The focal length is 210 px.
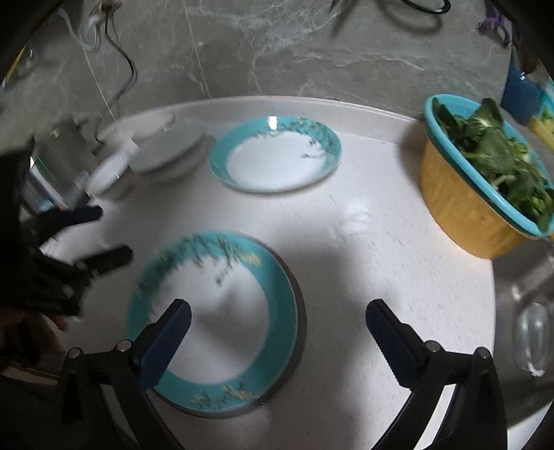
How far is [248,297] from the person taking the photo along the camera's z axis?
0.233m

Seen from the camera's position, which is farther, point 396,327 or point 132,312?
point 132,312

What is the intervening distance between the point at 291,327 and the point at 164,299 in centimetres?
16.2

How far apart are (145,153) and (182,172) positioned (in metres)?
0.122

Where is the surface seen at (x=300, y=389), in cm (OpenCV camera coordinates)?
(2.2, 14.7, 17.2)

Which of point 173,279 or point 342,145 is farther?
point 342,145

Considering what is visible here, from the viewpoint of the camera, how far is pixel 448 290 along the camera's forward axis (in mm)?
199

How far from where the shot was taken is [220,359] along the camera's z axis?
0.198 meters

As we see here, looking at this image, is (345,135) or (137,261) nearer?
(137,261)

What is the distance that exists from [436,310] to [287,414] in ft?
0.657

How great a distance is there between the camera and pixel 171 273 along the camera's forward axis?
0.252m

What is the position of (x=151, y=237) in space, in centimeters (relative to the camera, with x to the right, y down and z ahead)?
(-19.1, -0.3, 28.3)

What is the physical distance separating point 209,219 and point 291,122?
24.9 centimetres

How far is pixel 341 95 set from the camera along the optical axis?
12.92 inches

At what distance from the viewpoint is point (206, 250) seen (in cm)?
25.8

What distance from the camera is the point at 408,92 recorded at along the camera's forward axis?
27.0cm

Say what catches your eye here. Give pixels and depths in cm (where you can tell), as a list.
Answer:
- white plate (170, 149): 36.2 cm
- sink (530, 312)
- metal container (59, 166)
- white bowl (107, 175): 34.6 cm

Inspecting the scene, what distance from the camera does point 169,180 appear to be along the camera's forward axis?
1.043 feet
